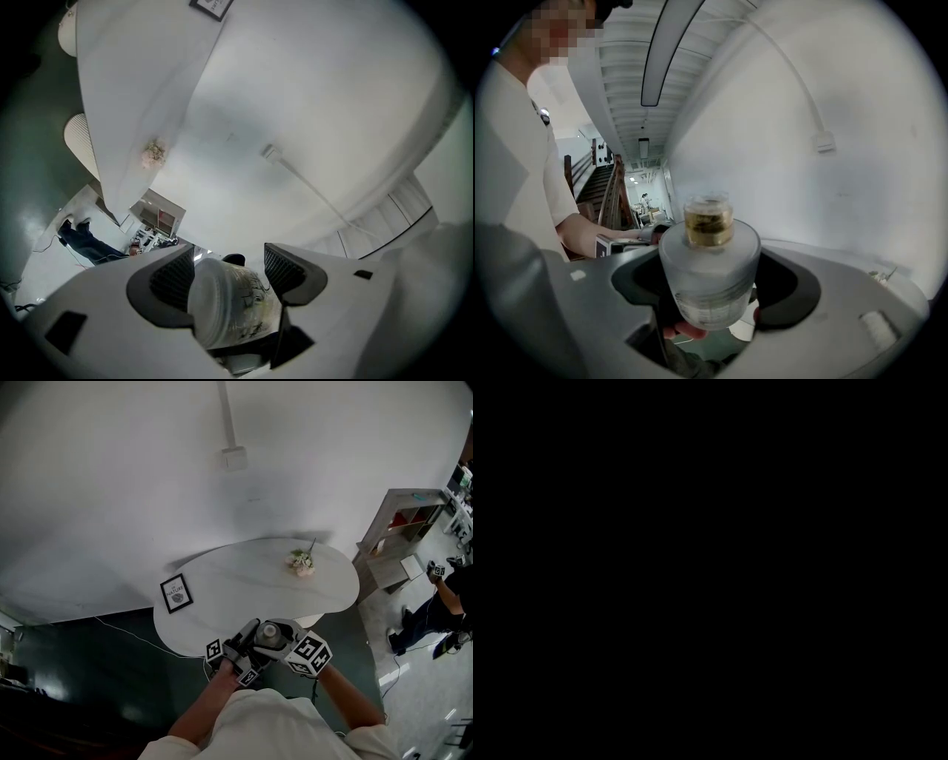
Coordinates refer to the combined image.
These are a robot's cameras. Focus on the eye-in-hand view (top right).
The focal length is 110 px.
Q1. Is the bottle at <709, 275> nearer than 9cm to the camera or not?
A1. yes

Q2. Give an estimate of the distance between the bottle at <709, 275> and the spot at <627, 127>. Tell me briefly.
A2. The bottle at <709, 275> and the spot at <627, 127> sit about 2583mm from each other.

